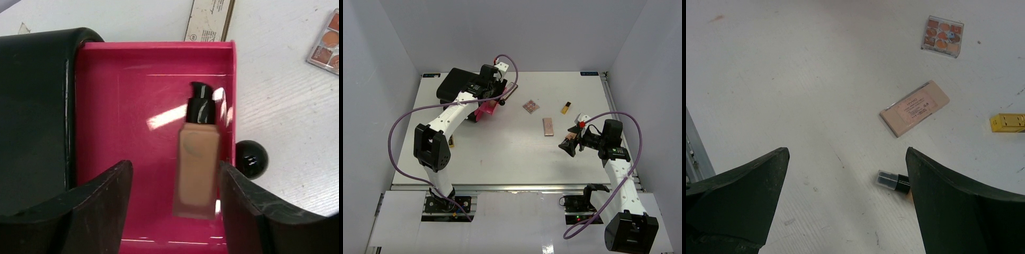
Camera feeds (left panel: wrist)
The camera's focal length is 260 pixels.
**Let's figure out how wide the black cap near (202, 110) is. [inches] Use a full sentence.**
A grasp on the black cap near (202, 110) requires a jaw opening of about 0.8 in.

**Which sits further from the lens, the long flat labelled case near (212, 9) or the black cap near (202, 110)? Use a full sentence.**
Of the black cap near (202, 110) and the long flat labelled case near (212, 9), the camera is farther from the long flat labelled case.

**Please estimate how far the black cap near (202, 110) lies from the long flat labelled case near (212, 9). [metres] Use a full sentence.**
Going straight from the black cap near (202, 110) to the long flat labelled case near (212, 9) covers 0.198 m.

